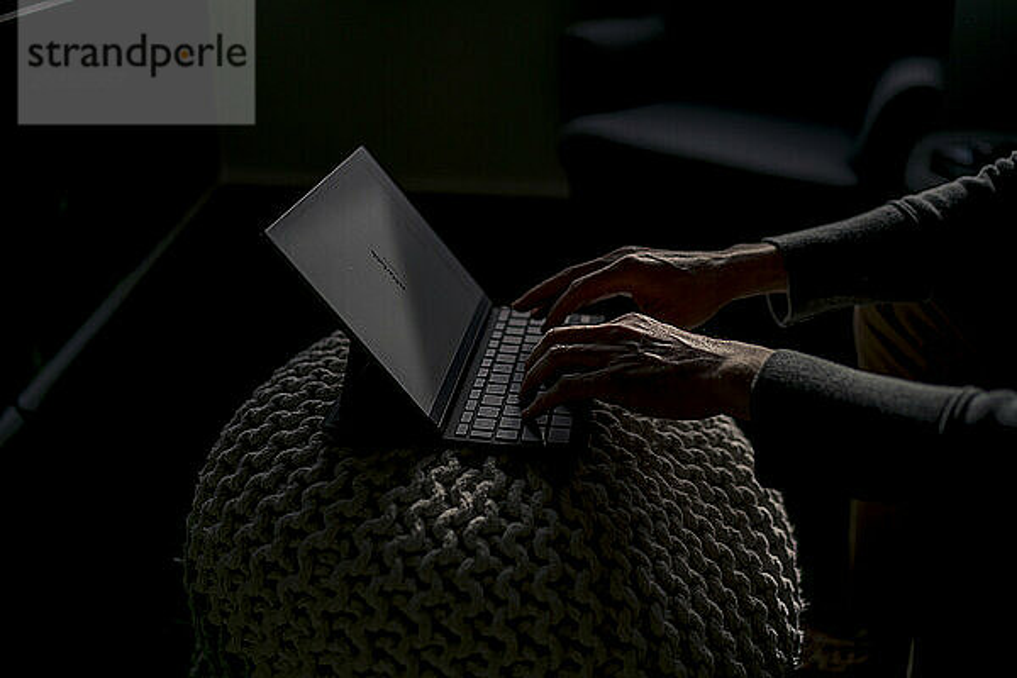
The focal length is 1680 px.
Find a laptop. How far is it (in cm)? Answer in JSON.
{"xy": [412, 321], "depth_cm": 128.2}
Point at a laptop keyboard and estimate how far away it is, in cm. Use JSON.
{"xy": [505, 385], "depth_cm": 129.9}
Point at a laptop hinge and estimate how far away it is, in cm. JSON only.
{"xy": [460, 363], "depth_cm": 132.9}
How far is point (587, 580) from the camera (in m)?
1.146
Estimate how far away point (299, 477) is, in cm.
120.5
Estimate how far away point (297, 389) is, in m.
1.311
